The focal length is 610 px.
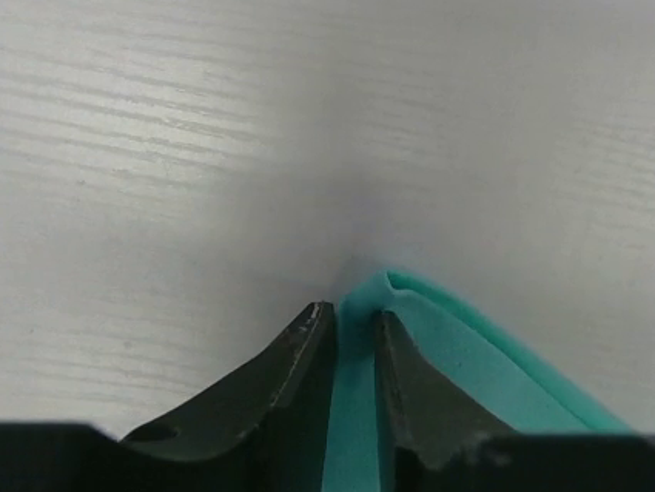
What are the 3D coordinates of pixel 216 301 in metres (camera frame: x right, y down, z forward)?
(-0.027, 0.014, 0.151)

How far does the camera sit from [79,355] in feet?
0.501

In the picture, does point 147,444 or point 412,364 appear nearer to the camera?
point 147,444

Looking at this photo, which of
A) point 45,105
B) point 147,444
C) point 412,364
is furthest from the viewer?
point 45,105

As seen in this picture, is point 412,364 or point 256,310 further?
point 256,310

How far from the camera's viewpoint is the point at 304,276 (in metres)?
0.150

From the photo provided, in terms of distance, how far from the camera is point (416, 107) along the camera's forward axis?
0.143 m

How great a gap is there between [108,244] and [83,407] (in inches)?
1.69

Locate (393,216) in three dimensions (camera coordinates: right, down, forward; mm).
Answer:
(16, -7, 148)

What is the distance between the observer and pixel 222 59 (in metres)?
0.139

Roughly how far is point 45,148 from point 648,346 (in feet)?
0.524

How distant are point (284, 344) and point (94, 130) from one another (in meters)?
0.069

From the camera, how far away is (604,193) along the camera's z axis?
5.85 inches

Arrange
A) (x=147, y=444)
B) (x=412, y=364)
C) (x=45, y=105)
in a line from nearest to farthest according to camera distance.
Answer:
(x=147, y=444) < (x=412, y=364) < (x=45, y=105)

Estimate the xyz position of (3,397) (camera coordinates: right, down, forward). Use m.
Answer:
(-0.080, 0.037, 0.154)

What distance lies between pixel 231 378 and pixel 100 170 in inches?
2.76

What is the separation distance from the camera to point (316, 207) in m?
0.147

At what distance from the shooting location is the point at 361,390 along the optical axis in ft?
0.508

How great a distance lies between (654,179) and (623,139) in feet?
0.045

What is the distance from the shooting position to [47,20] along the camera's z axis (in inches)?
5.36

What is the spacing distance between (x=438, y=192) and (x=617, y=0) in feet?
0.203

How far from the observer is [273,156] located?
0.144m

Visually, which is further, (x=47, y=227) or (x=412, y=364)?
(x=47, y=227)
